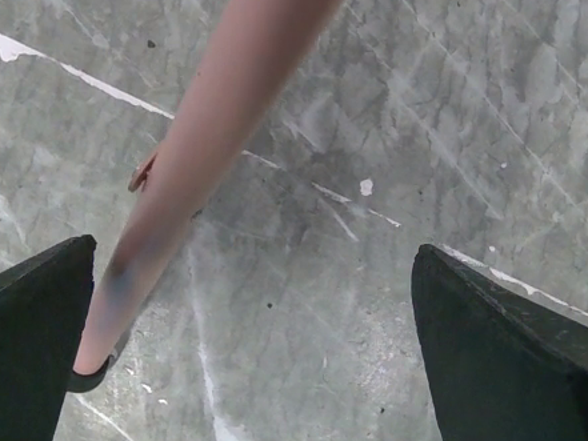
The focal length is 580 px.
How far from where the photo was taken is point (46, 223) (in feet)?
0.783

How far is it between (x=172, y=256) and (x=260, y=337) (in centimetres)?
5.1

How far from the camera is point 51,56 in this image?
0.768 ft

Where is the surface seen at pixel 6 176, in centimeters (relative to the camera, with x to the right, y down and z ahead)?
(-12.1, -1.8, 23.6)

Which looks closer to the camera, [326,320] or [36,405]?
[36,405]

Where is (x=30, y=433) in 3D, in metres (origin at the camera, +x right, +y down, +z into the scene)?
(-0.052, 0.042, 0.113)

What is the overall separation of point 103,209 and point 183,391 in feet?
0.276

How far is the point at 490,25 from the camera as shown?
0.809 feet

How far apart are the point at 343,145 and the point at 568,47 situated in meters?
0.108

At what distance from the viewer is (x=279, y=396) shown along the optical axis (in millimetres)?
251

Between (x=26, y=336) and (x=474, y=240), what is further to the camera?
(x=474, y=240)

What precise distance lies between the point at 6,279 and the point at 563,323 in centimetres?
10.2

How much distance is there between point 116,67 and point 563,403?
21.4 centimetres

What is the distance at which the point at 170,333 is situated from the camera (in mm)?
246

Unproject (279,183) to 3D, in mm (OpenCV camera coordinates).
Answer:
(-6, -16, 245)

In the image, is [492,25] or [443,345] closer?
[443,345]

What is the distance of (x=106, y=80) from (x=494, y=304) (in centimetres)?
19.1

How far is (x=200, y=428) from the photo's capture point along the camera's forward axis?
0.250 meters

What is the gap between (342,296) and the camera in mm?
250

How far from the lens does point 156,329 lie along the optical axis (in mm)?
245

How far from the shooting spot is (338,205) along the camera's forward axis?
24.7cm
